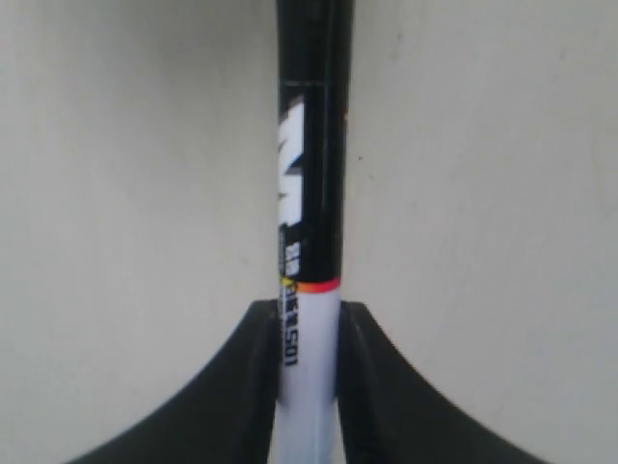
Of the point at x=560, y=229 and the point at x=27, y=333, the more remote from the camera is the point at x=27, y=333.
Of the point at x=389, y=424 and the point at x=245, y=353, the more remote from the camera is the point at x=245, y=353.
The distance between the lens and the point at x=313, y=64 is eighty-three millimetres.
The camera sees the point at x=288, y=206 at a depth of ninety-two millimetres.
